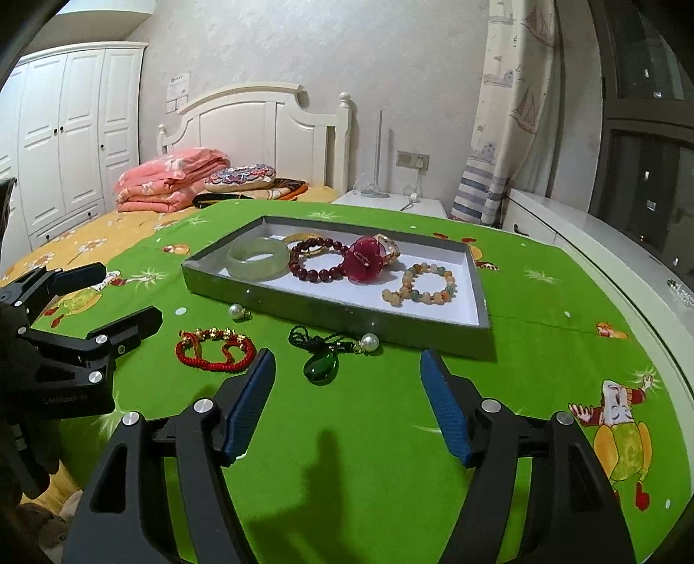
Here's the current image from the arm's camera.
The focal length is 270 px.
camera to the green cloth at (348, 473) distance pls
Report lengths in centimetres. 11.9 cm
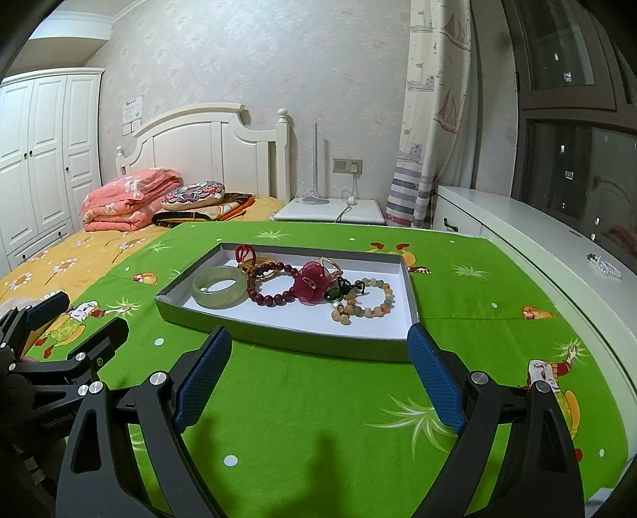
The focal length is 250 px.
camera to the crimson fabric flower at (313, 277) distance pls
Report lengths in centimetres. 29.0 cm
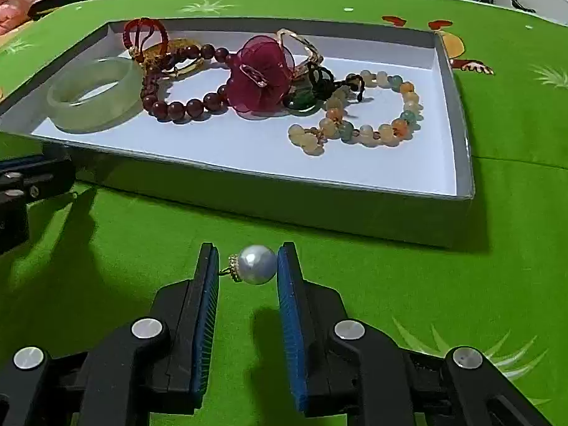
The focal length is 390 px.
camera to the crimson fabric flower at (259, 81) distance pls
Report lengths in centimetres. 22.6 cm
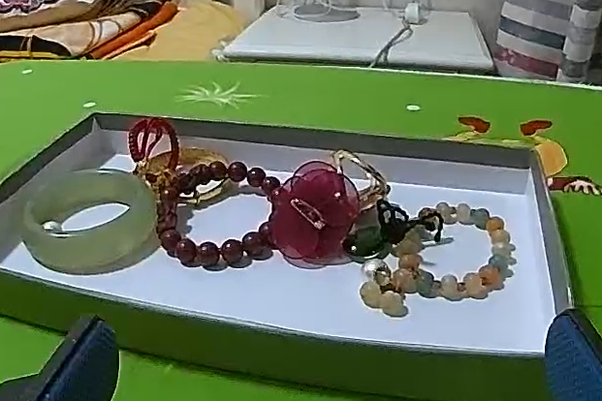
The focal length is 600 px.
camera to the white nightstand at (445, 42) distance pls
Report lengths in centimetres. 119.6 cm
